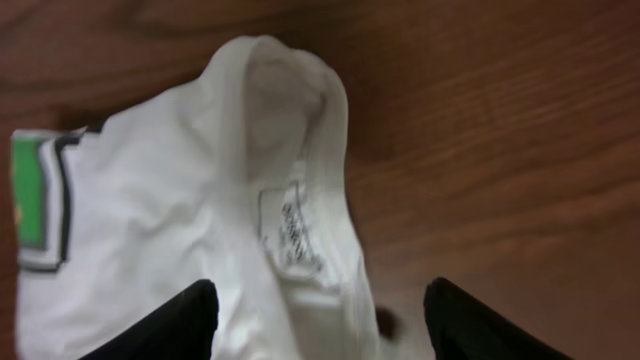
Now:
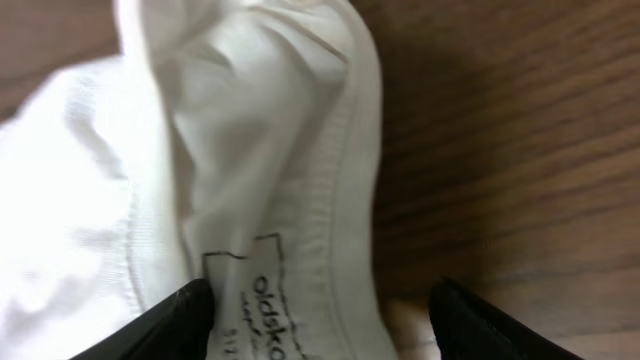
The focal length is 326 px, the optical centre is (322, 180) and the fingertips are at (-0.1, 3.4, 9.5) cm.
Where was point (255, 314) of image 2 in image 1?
[283, 227]
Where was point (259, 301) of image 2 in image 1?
[285, 216]
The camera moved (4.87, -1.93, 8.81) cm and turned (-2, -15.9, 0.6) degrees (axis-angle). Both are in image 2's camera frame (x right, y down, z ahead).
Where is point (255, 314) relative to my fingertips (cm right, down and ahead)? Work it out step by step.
In image 1: (283, 227)
Lens distortion: small
Corrected for the turn = (283, 227) rotated by (2, 15.9, -0.6) degrees = (375, 216)
Parallax in x = 375 - 255 = 120 px
Pixels from centre = 375 - 322 = 53 px
Depth = (focal length · move right - pixels from centre · move ahead) / parallax = (326 · 4.87 - 53 · 8.81) / 120 = (1587.62 - 466.93) / 120 = 1120.69 / 120 = 9.3 cm
Right of the camera = (x - centre x) · depth / focal length = (255 - 322) · 9.3 / 326 = -1.9 cm
Down from the camera = (y - centre y) · depth / focal length = (314 - 180) · 9.3 / 326 = 3.8 cm
From the fingertips = (right, down, depth) - fingertips = (-1.9, 3.8, 9.3) - (-0.1, 3.4, 9.5) = (-1.8, 0.4, -0.2) cm
Would the fingertips close on that exact spot? yes
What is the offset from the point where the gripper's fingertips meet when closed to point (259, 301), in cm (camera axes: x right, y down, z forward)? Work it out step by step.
In image 1: (285, 216)
Lens distortion: small
Corrected for the turn = (285, 216) rotated by (2, 15.9, -0.6) degrees = (376, 205)
Parallax in x = 376 - 259 = 117 px
Pixels from centre = 376 - 322 = 54 px
Depth = (focal length · move right - pixels from centre · move ahead) / parallax = (326 · 4.87 - 54 · 8.81) / 117 = (1587.62 - 475.74) / 117 = 1111.88 / 117 = 9.5 cm
Right of the camera = (x - centre x) · depth / focal length = (259 - 322) · 9.5 / 326 = -1.8 cm
Down from the camera = (y - centre y) · depth / focal length = (301 - 180) · 9.5 / 326 = 3.5 cm
From the fingertips = (right, down, depth) - fingertips = (-1.8, 3.5, 9.5) - (-0.1, 3.4, 9.5) = (-1.7, 0.1, 0.0) cm
Would the fingertips close on that exact spot? yes
